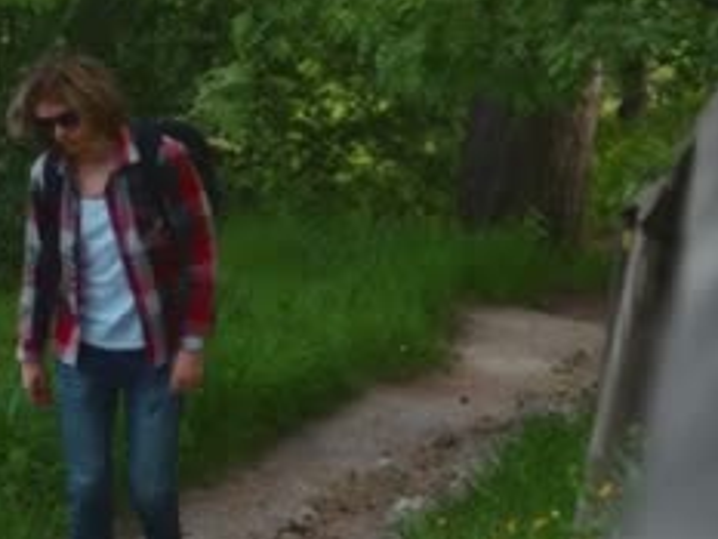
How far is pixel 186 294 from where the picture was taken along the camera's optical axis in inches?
327

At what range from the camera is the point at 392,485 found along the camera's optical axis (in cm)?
1152

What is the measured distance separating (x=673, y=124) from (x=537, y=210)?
6604mm

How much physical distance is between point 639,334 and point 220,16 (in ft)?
40.1

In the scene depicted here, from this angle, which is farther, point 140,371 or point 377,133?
point 377,133

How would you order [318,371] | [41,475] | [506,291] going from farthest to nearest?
[506,291] → [318,371] → [41,475]

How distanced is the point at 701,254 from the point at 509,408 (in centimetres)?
1139

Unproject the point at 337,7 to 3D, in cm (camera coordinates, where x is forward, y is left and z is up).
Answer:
(1022, 7, 88)

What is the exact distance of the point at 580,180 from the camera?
21.3 m

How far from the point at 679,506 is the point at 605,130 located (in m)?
27.9

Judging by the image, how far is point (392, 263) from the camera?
16.4 metres

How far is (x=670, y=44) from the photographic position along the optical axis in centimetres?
890

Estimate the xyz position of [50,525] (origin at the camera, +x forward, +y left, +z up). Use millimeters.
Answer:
(9879, 999, -829)

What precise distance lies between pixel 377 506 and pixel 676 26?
2.85 metres

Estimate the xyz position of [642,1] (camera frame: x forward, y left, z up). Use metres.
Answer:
(9.27, -0.87, 0.82)

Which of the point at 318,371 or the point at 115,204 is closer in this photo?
the point at 115,204

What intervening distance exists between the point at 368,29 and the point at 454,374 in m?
4.67

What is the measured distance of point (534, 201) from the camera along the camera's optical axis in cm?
2070

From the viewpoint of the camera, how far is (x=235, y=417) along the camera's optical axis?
12.0 meters

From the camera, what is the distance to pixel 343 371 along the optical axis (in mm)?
13344

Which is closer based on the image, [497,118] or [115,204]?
[115,204]

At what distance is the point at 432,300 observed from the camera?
51.4 feet

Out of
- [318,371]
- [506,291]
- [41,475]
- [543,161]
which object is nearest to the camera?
[41,475]
